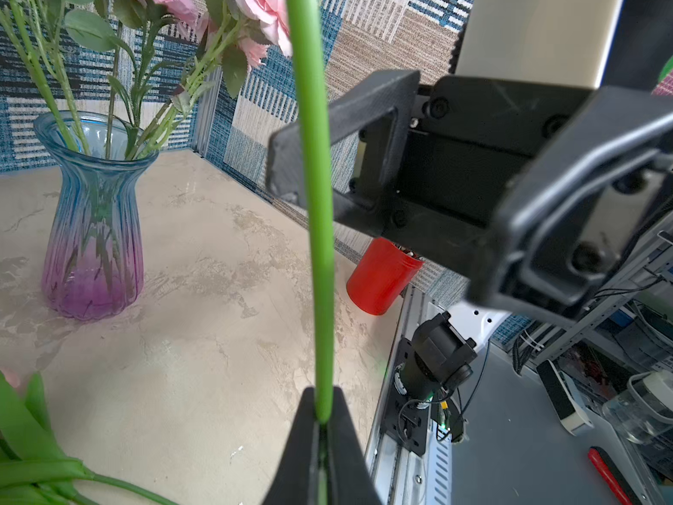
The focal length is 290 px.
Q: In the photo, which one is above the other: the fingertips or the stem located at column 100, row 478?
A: the fingertips
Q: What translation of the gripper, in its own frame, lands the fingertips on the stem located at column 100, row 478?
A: left by 8.2 in; down by 8.6 in; forward by 3.2 in
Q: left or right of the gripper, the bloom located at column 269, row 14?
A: left
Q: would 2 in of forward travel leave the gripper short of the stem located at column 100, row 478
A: yes
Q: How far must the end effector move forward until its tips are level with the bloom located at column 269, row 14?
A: 9.0 in
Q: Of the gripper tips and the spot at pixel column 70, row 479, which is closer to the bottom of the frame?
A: the spot at pixel column 70, row 479
